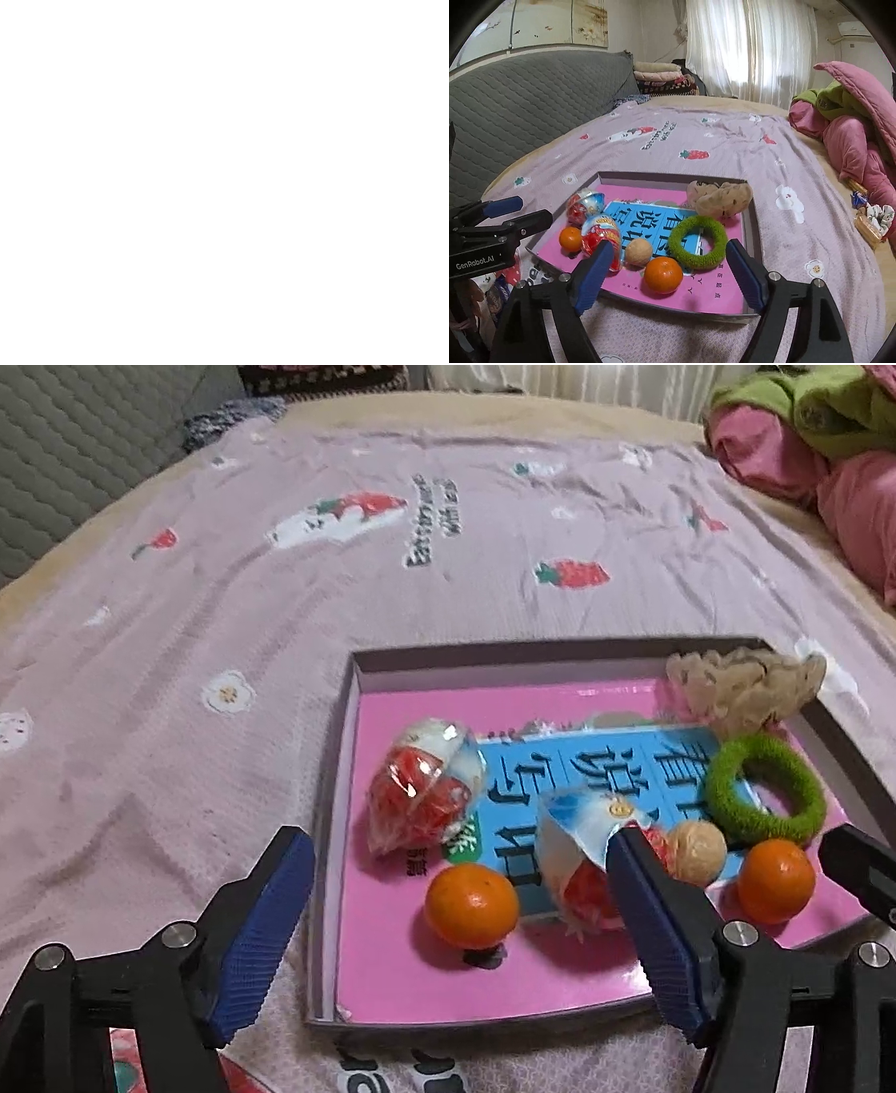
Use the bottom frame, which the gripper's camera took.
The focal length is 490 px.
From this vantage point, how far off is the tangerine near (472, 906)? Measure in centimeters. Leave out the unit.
18.2
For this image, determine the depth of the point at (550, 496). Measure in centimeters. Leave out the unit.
57.9
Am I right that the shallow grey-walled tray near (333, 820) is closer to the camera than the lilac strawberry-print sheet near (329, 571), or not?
Yes
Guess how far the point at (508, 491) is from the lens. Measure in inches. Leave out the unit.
23.0
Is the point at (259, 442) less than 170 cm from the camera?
Yes
